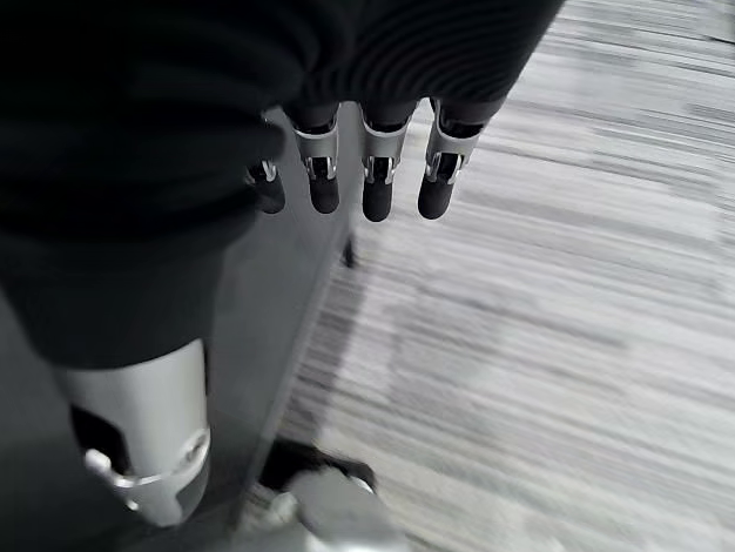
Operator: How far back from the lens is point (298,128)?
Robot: The depth is 13.9 cm.
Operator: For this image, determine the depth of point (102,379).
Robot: Estimated at 6.5 cm.
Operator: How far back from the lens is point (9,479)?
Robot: Estimated at 12.8 cm.
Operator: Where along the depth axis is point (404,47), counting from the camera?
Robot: 6.7 cm, roughly.
